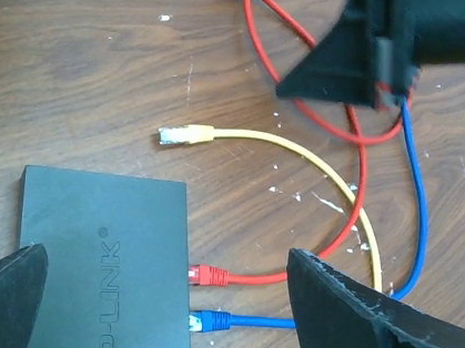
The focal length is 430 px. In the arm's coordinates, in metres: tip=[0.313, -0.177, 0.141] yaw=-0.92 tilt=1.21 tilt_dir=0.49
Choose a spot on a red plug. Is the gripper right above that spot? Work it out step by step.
Red plug: pixel (202, 275)
Going straight down, the gripper lands at: (94, 285)
Offset right in the picture ≈ 0.071 m
Offset up in the picture ≈ 0.010 m
Picture right, in the arm's axes = (cos(yaw), sin(yaw)) = (cos(-0.92), sin(-0.92)) = (0.606, -0.796)
Picture up, in the arm's axes = (-sin(yaw), cos(yaw)) = (0.796, 0.606)
Move = offset right * picture right + offset up * picture up = 0.071 * (0.606, -0.796) + 0.010 * (0.796, 0.606) = (0.051, -0.050) m
New position = tip + move = (0.313, -0.177) + (0.051, -0.050) = (0.364, -0.227) m
Length of the move = sqrt(0.051^2 + (-0.050)^2) = 0.071 m
Lined up (within 0.02 m)? 0.071 >= 0.02, so no
